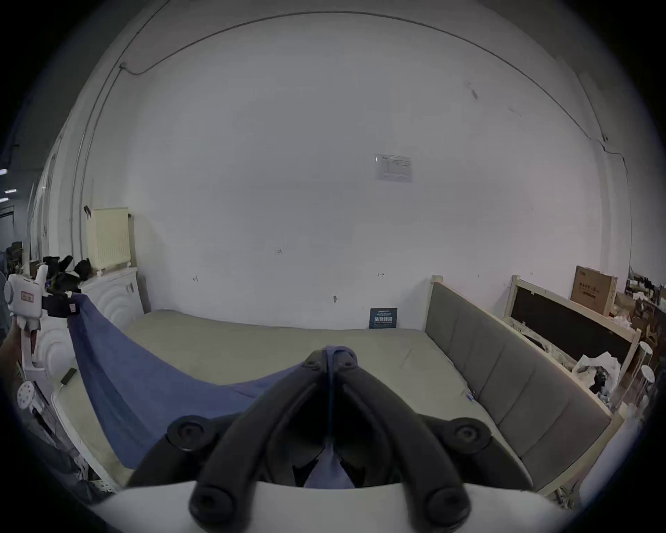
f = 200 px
<question>How far off is the point at <208, 272> from whoever took this picture in meters? Round it. Leave out the unit.</question>
<answer>1.15</answer>
<question>The point at <293, 308> vs the point at <476, 344>: how much deeper into the scene is the first in meters? Round it. Leave out the unit.</question>
<answer>0.59</answer>
<question>Measure how far the point at <208, 272> and the point at <431, 316> are from each other. Give it in meters. Round it. Leave out the unit.</question>
<answer>1.44</answer>
<question>What's the camera depth reading for the point at <431, 316> in meters? Round it. Leave out the unit.</question>
<answer>1.04</answer>
<question>Need depth of the point at <233, 328> from the camera. Give it in meters. Round it. Leave out the unit.</question>
<answer>1.09</answer>
<question>What's the range from the camera to the point at <456, 112> in meters? Round it. Leave out the unit.</question>
<answer>0.90</answer>
<question>Is the point at <242, 126> more than 0.5 m from where the picture was taken? True or false?</question>
<answer>true</answer>
